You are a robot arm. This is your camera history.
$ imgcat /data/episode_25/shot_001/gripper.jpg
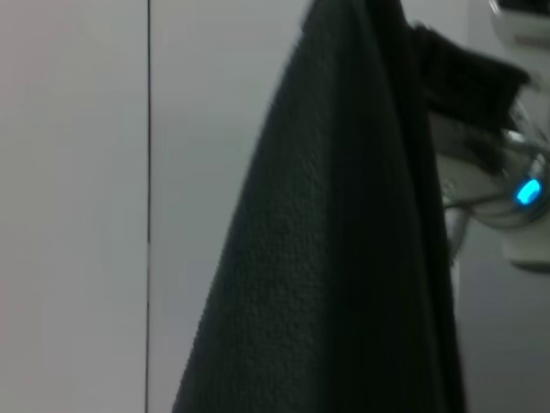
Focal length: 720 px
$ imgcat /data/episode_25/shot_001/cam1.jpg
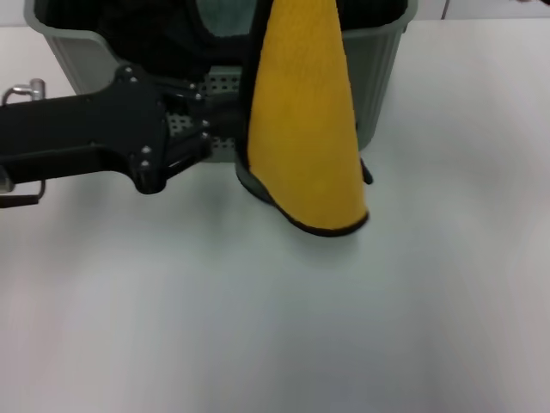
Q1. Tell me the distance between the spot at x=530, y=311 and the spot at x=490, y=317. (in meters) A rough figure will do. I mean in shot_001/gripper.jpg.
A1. 0.08

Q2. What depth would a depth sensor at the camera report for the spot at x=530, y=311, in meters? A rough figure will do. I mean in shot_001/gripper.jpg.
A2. 1.42

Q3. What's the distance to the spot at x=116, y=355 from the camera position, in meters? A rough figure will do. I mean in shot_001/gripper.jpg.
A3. 0.88

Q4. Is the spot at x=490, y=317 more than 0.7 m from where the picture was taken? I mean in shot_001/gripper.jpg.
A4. yes

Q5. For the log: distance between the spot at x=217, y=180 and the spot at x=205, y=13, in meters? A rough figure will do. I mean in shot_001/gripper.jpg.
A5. 0.21

